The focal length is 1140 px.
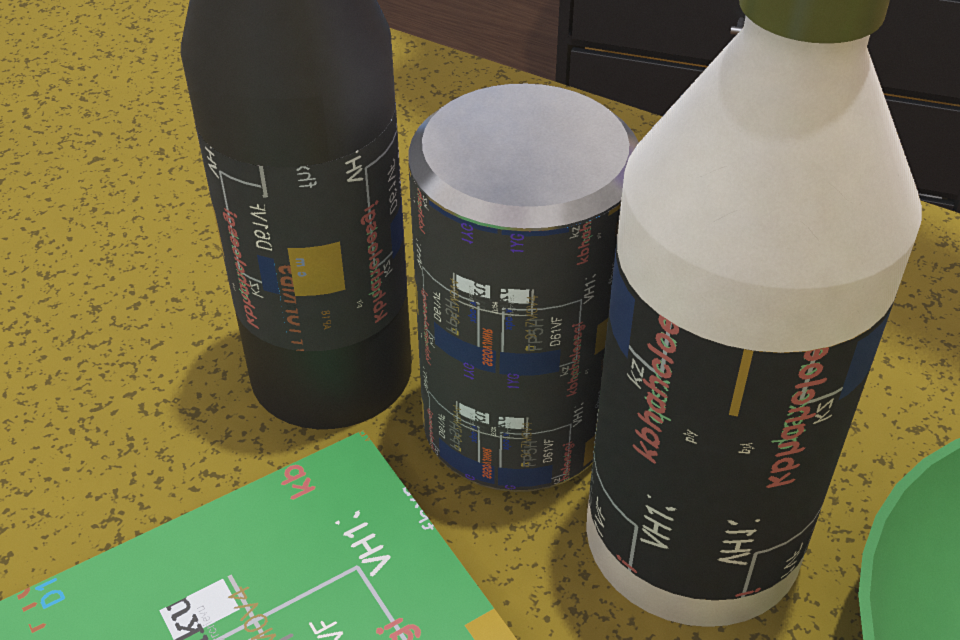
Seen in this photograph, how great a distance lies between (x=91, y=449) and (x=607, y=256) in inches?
7.81

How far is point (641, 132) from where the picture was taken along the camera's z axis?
53.0 cm

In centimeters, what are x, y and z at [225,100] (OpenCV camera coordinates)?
(-6.9, -6.0, 31.1)

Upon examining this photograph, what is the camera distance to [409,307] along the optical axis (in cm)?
44.7

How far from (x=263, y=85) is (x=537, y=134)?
0.077m

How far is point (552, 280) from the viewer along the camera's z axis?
1.027 ft

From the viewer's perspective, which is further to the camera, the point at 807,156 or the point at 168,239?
the point at 168,239

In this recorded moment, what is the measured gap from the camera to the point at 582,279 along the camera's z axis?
31.7cm

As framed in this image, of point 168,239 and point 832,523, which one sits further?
point 168,239

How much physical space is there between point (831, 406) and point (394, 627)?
14.3 centimetres

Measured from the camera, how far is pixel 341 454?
38.4 cm

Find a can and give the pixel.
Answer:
[515,278]

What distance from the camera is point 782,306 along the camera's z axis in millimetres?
253

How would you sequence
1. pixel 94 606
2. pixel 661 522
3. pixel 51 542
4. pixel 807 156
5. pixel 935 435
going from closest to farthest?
pixel 807 156 < pixel 661 522 < pixel 94 606 < pixel 51 542 < pixel 935 435

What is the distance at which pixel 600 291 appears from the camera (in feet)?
1.069

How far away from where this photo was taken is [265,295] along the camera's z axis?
14.21 inches

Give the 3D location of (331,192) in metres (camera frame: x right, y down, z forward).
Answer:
(-0.043, -0.037, 0.332)

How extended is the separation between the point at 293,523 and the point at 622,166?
154 mm
